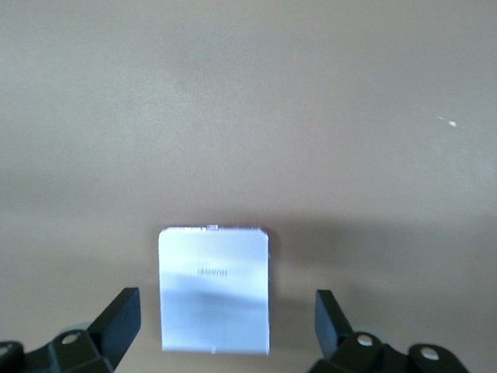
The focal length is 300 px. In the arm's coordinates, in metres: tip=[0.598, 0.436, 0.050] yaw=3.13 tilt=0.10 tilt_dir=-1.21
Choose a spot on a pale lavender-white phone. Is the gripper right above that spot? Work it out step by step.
Pale lavender-white phone: at (214, 289)
Where the gripper would land: (235, 277)
Offset right in the picture ≈ -0.014 m
Offset up in the picture ≈ -0.007 m
Picture right, in the arm's axes = (cos(yaw), sin(yaw)) = (cos(3.13), sin(3.13)) = (-1.000, 0.012)
Picture up, in the arm's axes = (-sin(yaw), cos(yaw)) = (-0.012, -1.000)
Move = offset right × picture right + offset up × picture up = -0.014 × (-1.000, 0.012) + (-0.007) × (-0.012, -1.000) = (0.014, 0.007) m
Goal = tip + move = (0.598, 0.436) + (0.014, 0.007) = (0.612, 0.443) m
Distance to move = √(0.014² + 0.007²) = 0.016 m
Lined up (within 0.02 m)? 0.016 < 0.02, so yes
